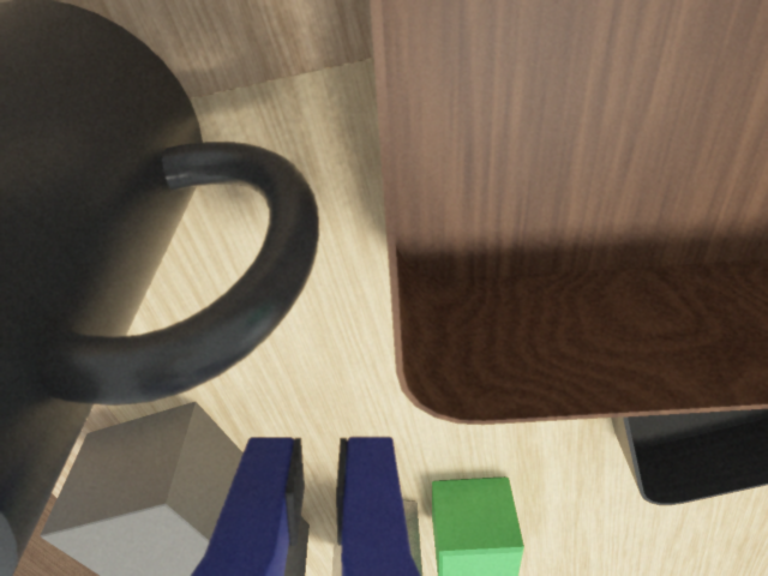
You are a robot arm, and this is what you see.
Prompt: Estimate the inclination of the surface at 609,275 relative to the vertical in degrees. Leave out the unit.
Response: 1

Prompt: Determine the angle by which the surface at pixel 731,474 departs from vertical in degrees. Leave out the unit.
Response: 0

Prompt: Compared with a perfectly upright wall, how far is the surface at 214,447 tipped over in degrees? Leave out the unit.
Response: 0

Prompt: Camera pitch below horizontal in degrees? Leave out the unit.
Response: 51

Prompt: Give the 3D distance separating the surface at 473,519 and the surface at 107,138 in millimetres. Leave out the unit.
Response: 210

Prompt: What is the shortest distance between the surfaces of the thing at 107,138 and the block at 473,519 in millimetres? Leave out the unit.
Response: 167

